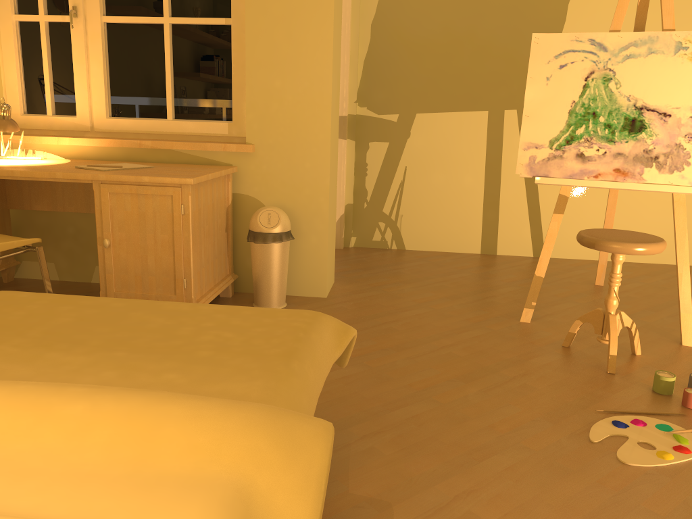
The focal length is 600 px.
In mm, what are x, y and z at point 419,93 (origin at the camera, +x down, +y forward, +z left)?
(-1225, 4426, -547)

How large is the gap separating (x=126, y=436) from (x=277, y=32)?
99.8 inches

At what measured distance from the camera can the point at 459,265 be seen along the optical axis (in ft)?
13.9

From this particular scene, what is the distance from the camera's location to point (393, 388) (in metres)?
2.28

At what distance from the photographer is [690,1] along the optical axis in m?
4.09

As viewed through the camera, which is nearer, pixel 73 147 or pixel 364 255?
pixel 73 147

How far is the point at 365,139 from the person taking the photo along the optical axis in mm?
4544

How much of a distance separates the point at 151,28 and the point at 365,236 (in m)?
2.16

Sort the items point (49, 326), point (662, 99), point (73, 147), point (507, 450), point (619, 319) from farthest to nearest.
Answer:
point (73, 147) > point (662, 99) > point (619, 319) > point (507, 450) > point (49, 326)

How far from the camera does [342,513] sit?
61.3 inches

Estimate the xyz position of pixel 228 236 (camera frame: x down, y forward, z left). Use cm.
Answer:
(-13, 328, 64)

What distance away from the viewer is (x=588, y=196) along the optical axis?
175 inches

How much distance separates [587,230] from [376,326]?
107 cm

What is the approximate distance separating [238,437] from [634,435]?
151 centimetres

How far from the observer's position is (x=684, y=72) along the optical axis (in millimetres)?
2774

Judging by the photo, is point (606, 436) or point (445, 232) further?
point (445, 232)

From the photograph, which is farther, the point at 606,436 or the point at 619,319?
the point at 619,319

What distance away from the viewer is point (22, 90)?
11.4 ft

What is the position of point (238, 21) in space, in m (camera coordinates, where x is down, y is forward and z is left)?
(-1.28, 3.23, 0.58)

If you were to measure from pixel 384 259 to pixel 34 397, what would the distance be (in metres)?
3.37

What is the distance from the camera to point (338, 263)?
418cm

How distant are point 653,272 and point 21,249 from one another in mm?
3958

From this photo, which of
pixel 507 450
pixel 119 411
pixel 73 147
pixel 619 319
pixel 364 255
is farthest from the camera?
pixel 364 255
